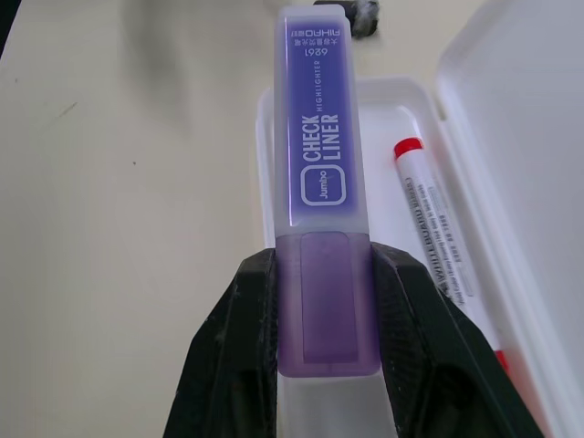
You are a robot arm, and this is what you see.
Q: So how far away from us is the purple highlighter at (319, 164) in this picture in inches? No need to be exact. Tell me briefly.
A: About 4 inches from the camera.
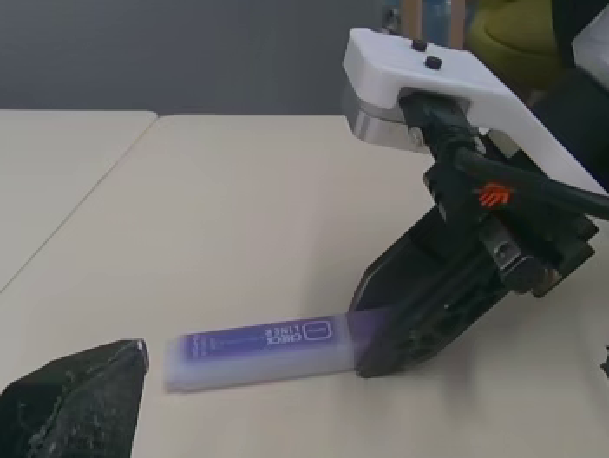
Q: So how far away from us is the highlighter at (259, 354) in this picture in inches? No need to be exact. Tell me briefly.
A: About 11 inches from the camera.
